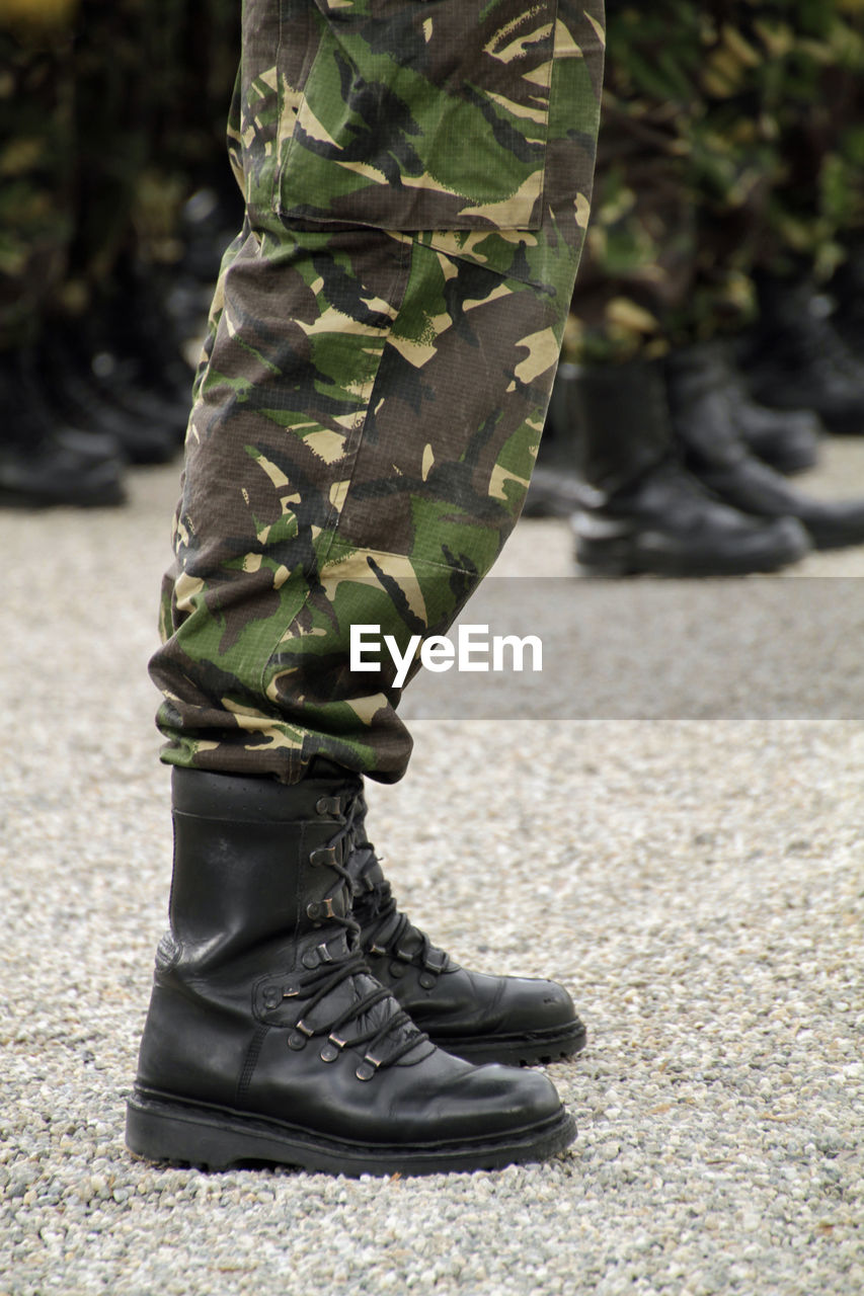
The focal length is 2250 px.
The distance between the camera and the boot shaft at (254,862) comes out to 1.45 meters.
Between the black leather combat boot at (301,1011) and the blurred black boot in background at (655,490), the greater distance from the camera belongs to the blurred black boot in background.
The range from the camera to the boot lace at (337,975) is 1.47 meters.
